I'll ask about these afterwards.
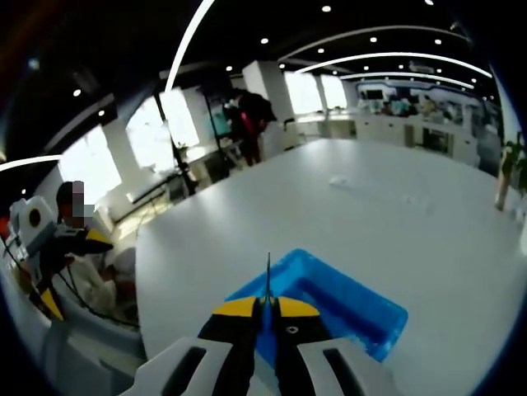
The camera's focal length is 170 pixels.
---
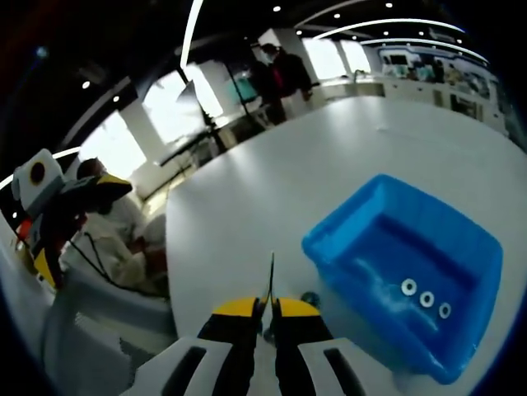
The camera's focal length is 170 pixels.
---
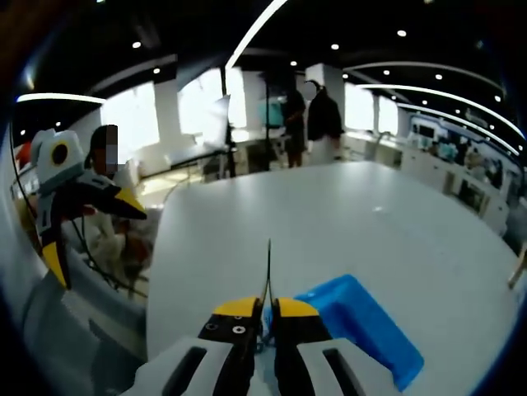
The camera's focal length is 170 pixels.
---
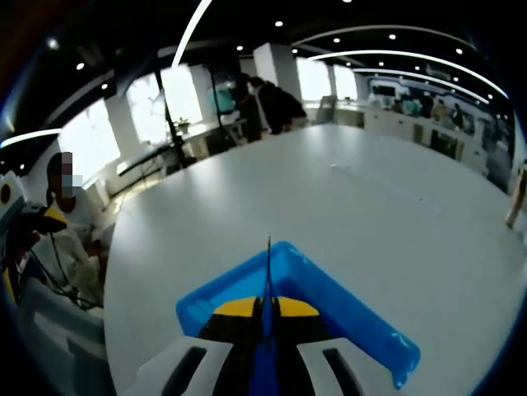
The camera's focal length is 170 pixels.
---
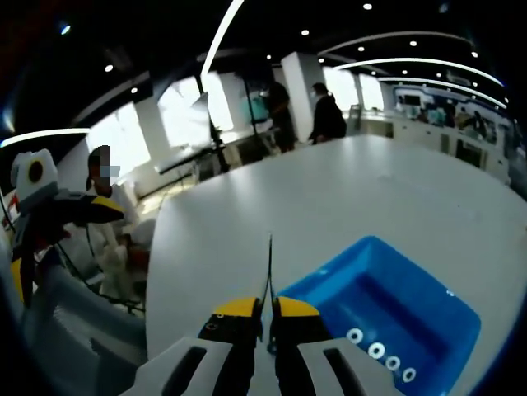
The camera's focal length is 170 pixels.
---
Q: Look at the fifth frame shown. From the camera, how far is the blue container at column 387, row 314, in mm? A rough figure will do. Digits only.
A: 124
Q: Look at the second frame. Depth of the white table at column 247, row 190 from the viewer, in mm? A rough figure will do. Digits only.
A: 353
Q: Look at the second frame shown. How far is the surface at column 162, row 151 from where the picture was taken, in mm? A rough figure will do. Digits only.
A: 3295
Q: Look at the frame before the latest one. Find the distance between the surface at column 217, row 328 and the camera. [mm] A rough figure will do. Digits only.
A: 65
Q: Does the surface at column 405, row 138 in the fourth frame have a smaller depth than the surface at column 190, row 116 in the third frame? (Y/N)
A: Y
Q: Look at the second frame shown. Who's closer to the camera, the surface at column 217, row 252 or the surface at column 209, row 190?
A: surface at column 217, row 252
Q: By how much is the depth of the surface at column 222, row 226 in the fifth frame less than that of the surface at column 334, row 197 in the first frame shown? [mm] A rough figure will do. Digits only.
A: 78
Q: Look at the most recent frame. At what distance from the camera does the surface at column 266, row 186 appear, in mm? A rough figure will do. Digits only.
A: 474
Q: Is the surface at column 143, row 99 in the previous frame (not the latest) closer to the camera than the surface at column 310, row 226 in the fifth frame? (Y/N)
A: N
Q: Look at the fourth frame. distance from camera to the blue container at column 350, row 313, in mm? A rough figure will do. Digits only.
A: 113
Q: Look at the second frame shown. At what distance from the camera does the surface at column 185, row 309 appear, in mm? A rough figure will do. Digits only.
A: 182
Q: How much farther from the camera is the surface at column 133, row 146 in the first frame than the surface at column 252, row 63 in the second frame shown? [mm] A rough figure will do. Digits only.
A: 1537
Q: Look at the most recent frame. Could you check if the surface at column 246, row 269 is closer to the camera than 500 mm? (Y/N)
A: Y
